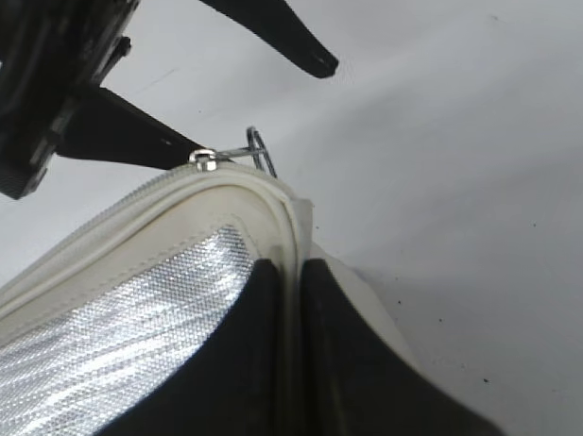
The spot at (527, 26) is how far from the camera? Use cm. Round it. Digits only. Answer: 23
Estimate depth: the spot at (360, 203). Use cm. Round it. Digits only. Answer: 23
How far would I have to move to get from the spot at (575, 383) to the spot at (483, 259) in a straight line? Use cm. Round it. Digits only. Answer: 6
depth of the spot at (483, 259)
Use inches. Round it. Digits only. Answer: 8
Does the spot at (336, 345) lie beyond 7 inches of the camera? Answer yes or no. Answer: no
